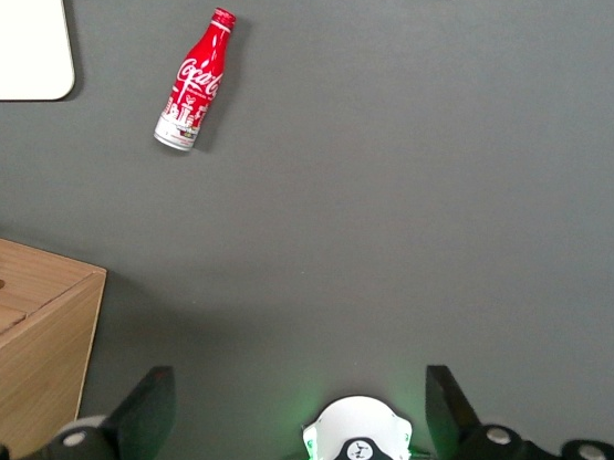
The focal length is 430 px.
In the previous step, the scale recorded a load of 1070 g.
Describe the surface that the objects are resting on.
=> The objects rest on a plain, flat grey surface.
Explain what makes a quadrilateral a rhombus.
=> A quadrilateral is a rhombus when all four of its sides are equal in length.
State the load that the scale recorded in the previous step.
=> 1070 g
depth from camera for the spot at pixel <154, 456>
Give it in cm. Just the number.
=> 12.4
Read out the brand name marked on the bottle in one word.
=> Coca-Cola
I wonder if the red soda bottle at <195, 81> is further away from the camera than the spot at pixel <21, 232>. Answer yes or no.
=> no
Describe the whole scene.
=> A red and white Coca-Cola bottle lies on a plain grey surface, near a white object with a rounded corner at the top left. A wooden box-like object is partly visible at the left edge. Black gripper fingers and a white, rounded part with a green glow show along the bottom.
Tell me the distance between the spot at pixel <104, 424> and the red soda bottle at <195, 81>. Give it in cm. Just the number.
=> 53.2
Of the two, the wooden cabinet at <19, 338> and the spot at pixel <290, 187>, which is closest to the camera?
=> wooden cabinet at <19, 338>
